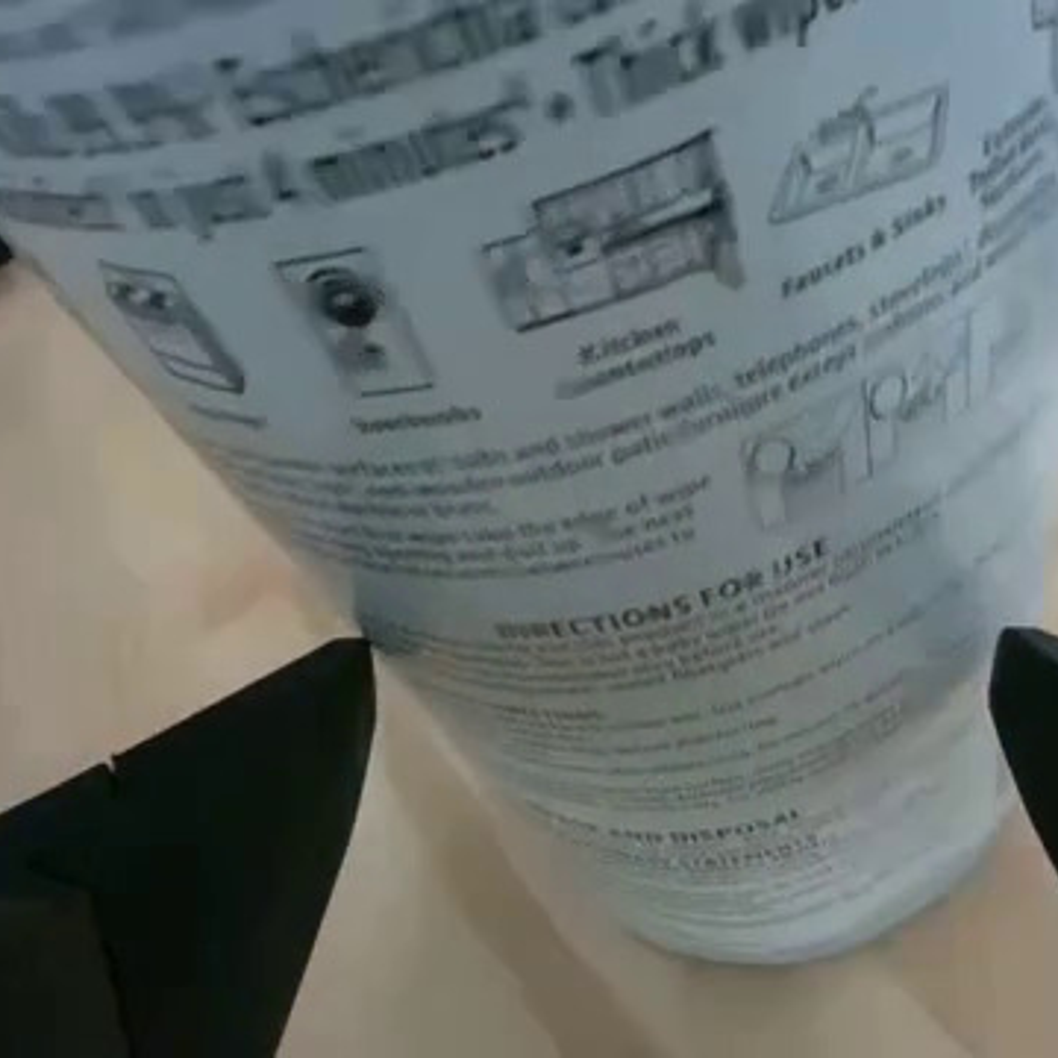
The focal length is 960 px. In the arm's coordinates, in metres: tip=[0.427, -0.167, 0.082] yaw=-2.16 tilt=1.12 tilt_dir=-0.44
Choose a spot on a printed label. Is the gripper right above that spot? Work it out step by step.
Printed label: pixel (650, 442)
Going straight down, the gripper lands at: (808, 911)
Offset right in the image ≈ 0.006 m (measured parallel to the ground, though from here the point appears left of the landing spot)
Offset up in the image ≈ -0.009 m (measured parallel to the ground, though from here the point appears above the landing spot)
Image right, in the arm's axes = (cos(yaw), sin(yaw)) = (cos(-2.16), sin(-2.16)) = (-0.556, -0.831)
Image up, in the arm's axes = (-sin(yaw), cos(yaw)) = (0.831, -0.556)
Move = offset right × image right + offset up × image up = 0.006 × (-0.556, -0.831) + (-0.009) × (0.831, -0.556) = (-0.011, 0.000) m
Target = tip + move = (0.427, -0.167) + (-0.011, 0.000) = (0.416, -0.167) m
Length of the move = √((-0.011)² + 0.000²) = 0.011 m
Lined up (within 0.02 m)? 0.011 < 0.02, so yes
